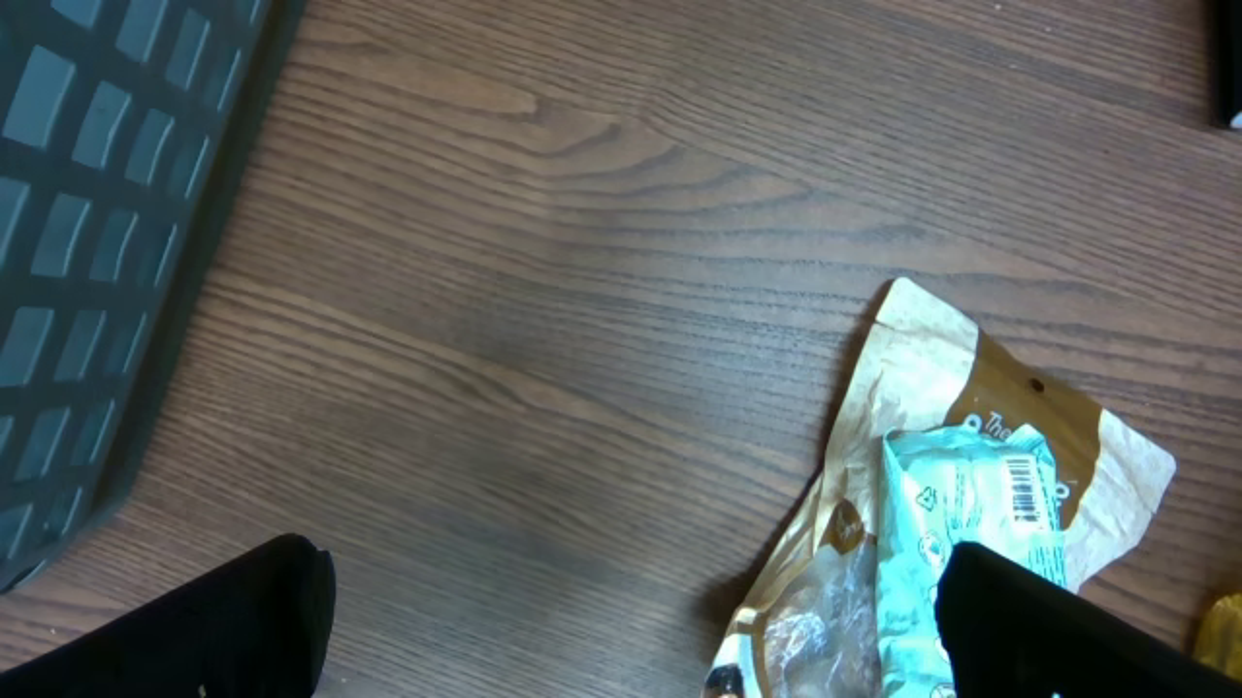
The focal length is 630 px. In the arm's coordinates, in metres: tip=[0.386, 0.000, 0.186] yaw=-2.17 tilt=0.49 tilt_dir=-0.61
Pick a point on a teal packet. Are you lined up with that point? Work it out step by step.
Teal packet: pixel (967, 483)
Where the gripper would land: (619, 438)
Offset right in the picture ≈ 0.132 m
Offset up in the picture ≈ -0.011 m
Picture right, in the arm's axes = (cos(yaw), sin(yaw)) = (cos(-2.17), sin(-2.17)) = (-0.564, -0.826)
Picture up, in the arm's axes = (-sin(yaw), cos(yaw)) = (0.826, -0.564)
Move = offset right · picture right + offset up · picture up = 0.132 · (-0.564, -0.826) + (-0.011) · (0.826, -0.564) = (-0.084, -0.103) m
Goal = tip + move = (0.386, 0.000) + (-0.084, -0.103) = (0.302, -0.103) m
Distance to move = √((-0.084)² + (-0.103)²) = 0.133 m
Lined up (within 0.02 m)? 0.133 ≥ 0.02, so no
